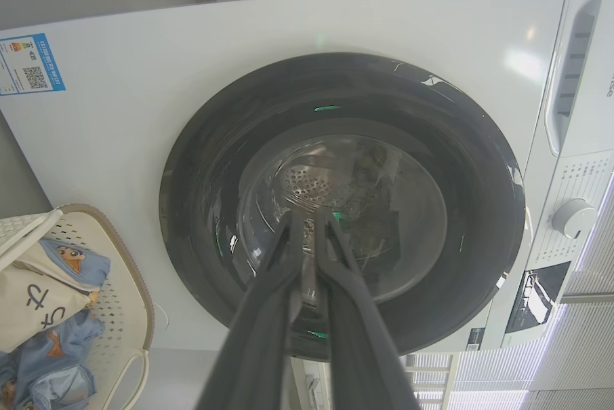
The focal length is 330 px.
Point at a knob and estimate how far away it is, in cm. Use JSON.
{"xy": [574, 217], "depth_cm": 46.8}
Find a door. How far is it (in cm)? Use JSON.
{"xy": [459, 144], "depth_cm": 39.3}
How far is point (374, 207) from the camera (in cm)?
48.6
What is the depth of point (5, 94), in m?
0.40
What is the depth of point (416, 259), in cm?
49.9
